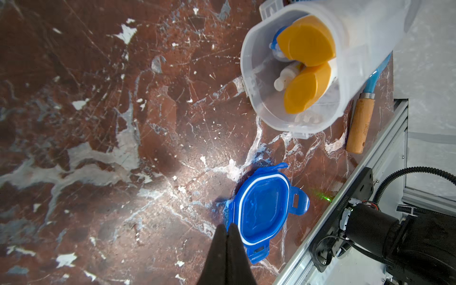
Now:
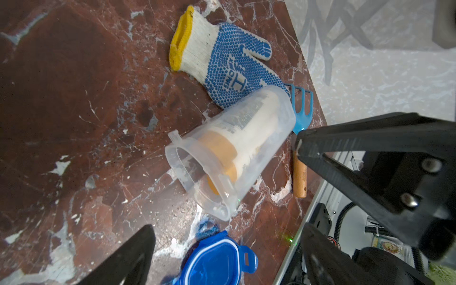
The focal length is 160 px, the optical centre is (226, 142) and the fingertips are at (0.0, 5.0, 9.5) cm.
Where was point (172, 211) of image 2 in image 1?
[233, 128]
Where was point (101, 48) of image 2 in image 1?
out of view
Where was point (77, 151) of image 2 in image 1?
[144, 18]
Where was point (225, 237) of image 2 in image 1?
[279, 172]
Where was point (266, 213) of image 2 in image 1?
[317, 161]
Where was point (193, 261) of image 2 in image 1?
[248, 187]
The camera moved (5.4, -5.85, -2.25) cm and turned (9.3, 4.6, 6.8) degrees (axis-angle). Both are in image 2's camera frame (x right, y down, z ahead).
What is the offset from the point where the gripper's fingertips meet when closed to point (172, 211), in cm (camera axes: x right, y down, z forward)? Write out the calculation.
Same point in image 1: (233, 128)
Lens distortion: small, but non-square pixels can throw off triangulation
Depth ≈ 17.6 cm
Right of the camera ≈ -5.9 cm
Down from the camera ≈ 7.1 cm
Offset = (right, down, depth) - fingertips = (-5.9, 7.1, 17.6) - (0.0, 5.0, 9.5) = (-5.9, 2.1, 8.1) cm
Would the fingertips close on that exact spot? no
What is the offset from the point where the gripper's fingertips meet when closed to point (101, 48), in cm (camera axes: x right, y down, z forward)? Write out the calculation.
Same point in image 1: out of view, so can't triangulate
Depth ≈ 14.4 cm
Right of the camera ≈ -11.3 cm
Down from the camera ≈ -8.0 cm
Offset = (right, down, depth) - fingertips = (-11.3, -8.0, 14.4) - (0.0, 5.0, 9.5) = (-11.3, -13.0, 4.9) cm
Would the fingertips close on that exact spot? no
